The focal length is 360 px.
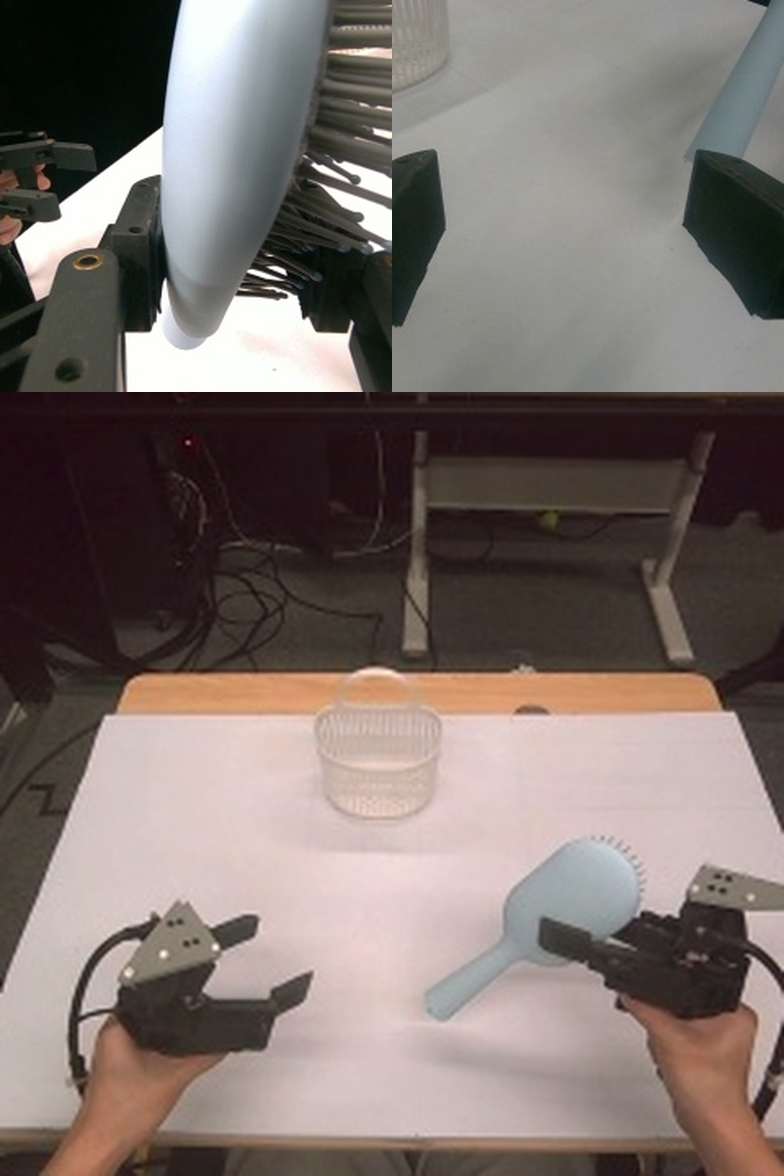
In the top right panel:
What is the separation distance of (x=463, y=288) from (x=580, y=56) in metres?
0.260

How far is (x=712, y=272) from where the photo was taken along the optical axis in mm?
224

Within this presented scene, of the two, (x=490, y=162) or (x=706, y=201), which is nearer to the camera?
(x=706, y=201)

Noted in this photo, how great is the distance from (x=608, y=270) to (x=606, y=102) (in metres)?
0.163

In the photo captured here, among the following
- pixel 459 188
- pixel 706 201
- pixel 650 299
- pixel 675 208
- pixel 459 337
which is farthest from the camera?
pixel 675 208

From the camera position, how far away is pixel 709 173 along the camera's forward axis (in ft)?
0.326

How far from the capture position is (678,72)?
14.36 inches

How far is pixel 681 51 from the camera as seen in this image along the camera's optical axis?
1.296 feet

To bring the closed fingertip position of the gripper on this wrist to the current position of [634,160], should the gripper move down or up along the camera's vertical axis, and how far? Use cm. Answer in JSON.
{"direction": "up", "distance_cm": 2.2}

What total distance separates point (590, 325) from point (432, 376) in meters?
0.082

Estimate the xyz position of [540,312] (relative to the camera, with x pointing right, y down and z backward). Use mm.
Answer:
(-26, 62, -188)

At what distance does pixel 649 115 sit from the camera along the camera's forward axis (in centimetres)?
31.3

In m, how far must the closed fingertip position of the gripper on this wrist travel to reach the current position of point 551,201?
0.129

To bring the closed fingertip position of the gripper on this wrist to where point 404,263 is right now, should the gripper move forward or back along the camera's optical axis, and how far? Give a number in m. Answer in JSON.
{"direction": "back", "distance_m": 0.030}

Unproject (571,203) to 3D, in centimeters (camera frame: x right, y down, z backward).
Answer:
(-1.2, 0.5, -23.7)

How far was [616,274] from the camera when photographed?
0.691 feet

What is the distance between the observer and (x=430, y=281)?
0.186m

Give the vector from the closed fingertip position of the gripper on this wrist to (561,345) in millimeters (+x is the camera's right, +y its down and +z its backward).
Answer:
(-6, 81, -72)

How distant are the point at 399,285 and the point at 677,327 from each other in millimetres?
160

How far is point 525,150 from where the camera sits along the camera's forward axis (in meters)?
0.261

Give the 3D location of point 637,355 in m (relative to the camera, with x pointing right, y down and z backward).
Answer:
(0.025, 0.081, -0.184)

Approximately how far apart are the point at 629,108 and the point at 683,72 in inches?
3.60

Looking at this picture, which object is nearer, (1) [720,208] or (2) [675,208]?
(1) [720,208]

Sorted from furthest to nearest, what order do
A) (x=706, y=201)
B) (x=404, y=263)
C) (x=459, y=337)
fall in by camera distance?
(x=459, y=337) > (x=706, y=201) > (x=404, y=263)

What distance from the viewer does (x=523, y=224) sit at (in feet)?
0.722

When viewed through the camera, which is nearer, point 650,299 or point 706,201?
point 706,201

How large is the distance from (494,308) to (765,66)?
0.198 metres
